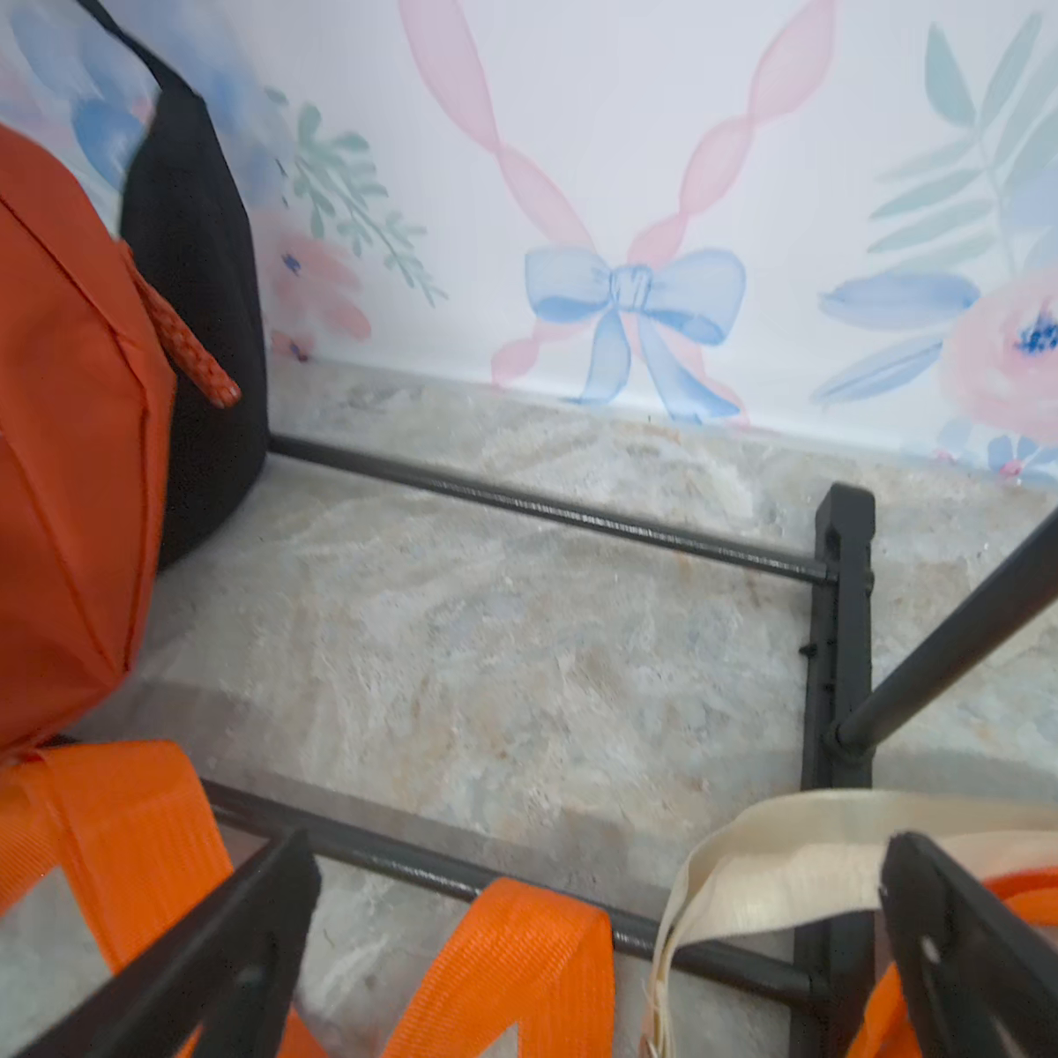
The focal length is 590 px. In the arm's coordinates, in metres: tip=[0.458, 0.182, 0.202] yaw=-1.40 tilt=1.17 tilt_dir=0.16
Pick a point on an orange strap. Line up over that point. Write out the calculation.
Orange strap: pixel (520, 967)
Going straight down, the gripper lands at: (593, 981)
Gap right in the image: about -0.025 m
Gap up in the image: about 0.002 m
Image right, in the arm's axes = (cos(yaw), sin(yaw)) = (cos(-1.40), sin(-1.40)) = (0.170, -0.985)
Image up, in the arm's axes = (-sin(yaw), cos(yaw)) = (0.985, 0.170)
Move = gap right * image right + gap up * image up = -0.025 * (0.170, -0.985) + 0.002 * (0.985, 0.170) = (-0.002, 0.025) m
New position = tip + move = (0.458, 0.182) + (-0.002, 0.025) = (0.456, 0.207) m
Distance to move = sqrt((-0.002)^2 + 0.025^2) = 0.025 m
Lined up before moving (within 0.02 m)? 0.025 >= 0.02, so no
